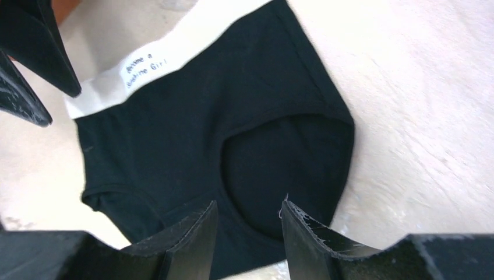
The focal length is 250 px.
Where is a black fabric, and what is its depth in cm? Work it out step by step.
Location: (230, 134)
Endpoints: (168, 74), (281, 259)
Apparent size = √((281 − 168)² + (259 − 74)²) = 217 px
Real size ≈ 20.2 cm
Depth = focal length × real size / apparent size = 250 × 20.2 / 217 = 23.3 cm
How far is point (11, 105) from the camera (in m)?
0.200
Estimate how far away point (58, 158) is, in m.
0.308
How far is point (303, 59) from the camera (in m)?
0.209
